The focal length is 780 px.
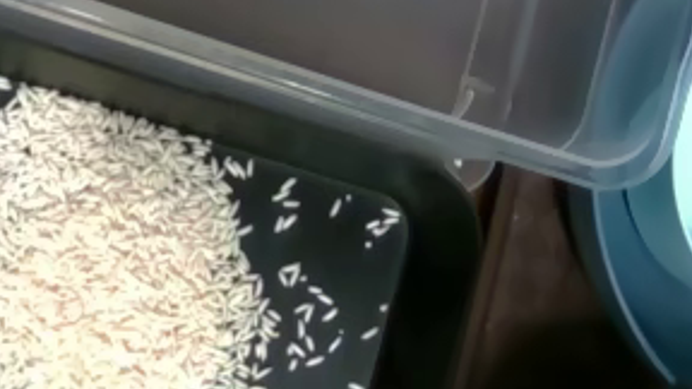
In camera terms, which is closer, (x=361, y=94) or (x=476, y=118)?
(x=361, y=94)

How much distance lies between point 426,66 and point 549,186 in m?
0.070

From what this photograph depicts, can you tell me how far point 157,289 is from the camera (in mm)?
268

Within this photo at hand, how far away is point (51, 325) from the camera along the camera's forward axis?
0.259 meters

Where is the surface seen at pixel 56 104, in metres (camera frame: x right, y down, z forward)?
(-0.100, -0.031, 0.261)

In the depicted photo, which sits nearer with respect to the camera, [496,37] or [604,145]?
[604,145]

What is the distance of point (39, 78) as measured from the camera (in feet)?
0.849

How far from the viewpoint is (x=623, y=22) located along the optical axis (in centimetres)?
23.4

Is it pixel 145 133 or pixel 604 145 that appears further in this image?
pixel 145 133

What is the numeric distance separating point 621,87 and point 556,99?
37mm

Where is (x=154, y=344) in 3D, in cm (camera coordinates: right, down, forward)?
(-6.6, 5.2, 26.8)

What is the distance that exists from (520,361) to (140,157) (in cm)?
16.6

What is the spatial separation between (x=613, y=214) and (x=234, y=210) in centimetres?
14.6

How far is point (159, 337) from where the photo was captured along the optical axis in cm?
26.9

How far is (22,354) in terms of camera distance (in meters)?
0.257

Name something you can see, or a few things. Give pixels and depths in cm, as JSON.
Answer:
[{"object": "rice", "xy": [44, 294], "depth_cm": 25.8}]

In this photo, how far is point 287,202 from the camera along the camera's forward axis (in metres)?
0.285

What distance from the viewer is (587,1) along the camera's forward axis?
258mm
